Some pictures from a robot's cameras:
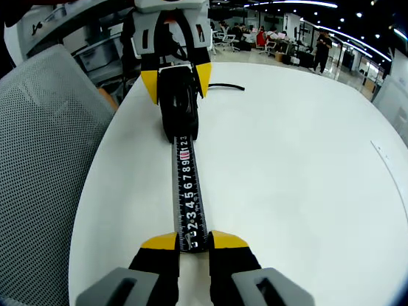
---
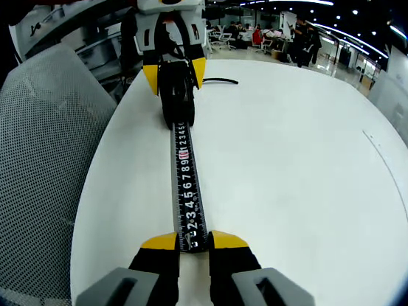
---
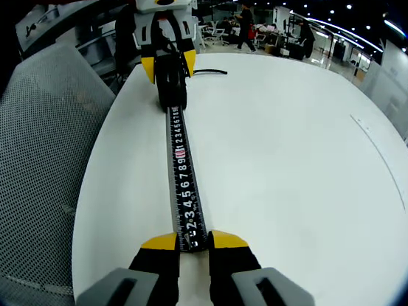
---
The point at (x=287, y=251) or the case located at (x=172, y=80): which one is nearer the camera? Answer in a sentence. Between the point at (x=287, y=251) and the case located at (x=172, y=80), the one more in the foreground is the point at (x=287, y=251).
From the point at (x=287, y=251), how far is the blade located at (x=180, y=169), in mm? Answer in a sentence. The blade located at (x=180, y=169) lies at a distance from the point at (x=287, y=251) of about 134 millimeters.
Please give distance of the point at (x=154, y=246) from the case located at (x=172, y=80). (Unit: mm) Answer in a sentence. A straight line from the point at (x=154, y=246) to the case located at (x=172, y=80) would be 212 millimeters long.
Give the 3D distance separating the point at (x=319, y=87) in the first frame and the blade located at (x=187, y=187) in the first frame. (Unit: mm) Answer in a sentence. From the point at (x=319, y=87) in the first frame to the blade located at (x=187, y=187) in the first frame it is 557 millimeters.
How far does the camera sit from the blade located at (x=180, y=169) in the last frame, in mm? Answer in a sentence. By my estimate, the blade located at (x=180, y=169) in the last frame is 157 millimeters from the camera.
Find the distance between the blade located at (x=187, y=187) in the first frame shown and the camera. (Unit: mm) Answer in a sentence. The camera's distance to the blade located at (x=187, y=187) in the first frame shown comes out to 140 millimeters.
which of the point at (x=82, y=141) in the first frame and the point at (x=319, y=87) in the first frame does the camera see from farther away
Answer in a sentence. As for the point at (x=82, y=141) in the first frame and the point at (x=319, y=87) in the first frame, the farther away is the point at (x=319, y=87) in the first frame.
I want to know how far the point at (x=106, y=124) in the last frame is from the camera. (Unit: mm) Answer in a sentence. Along the camera's viewing axis, the point at (x=106, y=124) in the last frame is 235 millimeters out.
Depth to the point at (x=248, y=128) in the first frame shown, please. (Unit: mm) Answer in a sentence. From the lens, the point at (x=248, y=128) in the first frame shown is about 222 millimeters away.
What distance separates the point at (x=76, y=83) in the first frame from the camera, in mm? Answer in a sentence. The point at (x=76, y=83) in the first frame sits 189 millimeters from the camera.
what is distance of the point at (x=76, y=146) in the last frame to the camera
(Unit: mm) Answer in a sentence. Seen from the camera, the point at (x=76, y=146) in the last frame lies at a depth of 192 millimeters.
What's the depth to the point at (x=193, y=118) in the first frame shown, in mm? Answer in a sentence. Seen from the camera, the point at (x=193, y=118) in the first frame shown lies at a depth of 183 millimeters.
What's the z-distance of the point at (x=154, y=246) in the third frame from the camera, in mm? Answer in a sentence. In camera coordinates, the point at (x=154, y=246) in the third frame has a depth of 79 millimeters.
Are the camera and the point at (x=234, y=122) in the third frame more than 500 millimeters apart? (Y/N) N
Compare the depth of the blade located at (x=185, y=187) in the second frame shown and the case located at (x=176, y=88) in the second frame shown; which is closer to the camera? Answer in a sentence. Checking the blade located at (x=185, y=187) in the second frame shown against the case located at (x=176, y=88) in the second frame shown, the one with less depth is the blade.
